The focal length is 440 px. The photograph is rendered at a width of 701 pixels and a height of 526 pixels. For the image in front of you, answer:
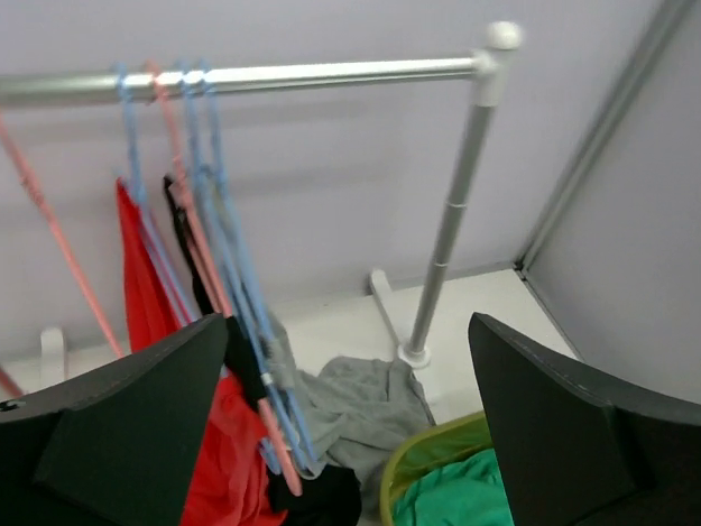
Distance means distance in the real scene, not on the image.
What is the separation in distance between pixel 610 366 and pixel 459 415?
324mm

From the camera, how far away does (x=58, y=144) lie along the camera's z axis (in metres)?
0.488

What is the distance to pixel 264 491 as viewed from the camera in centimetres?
46.3

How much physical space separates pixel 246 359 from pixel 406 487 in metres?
0.351

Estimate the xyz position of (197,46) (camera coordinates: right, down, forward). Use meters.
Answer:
(-0.160, -0.227, 0.462)

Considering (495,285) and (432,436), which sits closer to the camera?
(432,436)

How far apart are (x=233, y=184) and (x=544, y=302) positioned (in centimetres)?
66.7

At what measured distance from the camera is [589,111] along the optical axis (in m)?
0.707

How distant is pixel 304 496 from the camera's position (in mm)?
488

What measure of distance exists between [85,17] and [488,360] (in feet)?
1.585

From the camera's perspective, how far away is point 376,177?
0.670 m

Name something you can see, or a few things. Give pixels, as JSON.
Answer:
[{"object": "blue hangers", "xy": [214, 220]}, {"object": "pink hanger", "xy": [31, 186]}]

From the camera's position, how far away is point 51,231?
56.0 centimetres

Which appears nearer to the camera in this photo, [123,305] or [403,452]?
[403,452]

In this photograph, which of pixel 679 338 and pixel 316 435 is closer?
pixel 316 435

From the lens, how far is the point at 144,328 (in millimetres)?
533

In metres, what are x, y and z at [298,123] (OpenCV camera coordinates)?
(-0.066, -0.177, 0.563)

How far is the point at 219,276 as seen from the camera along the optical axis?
12.92 inches
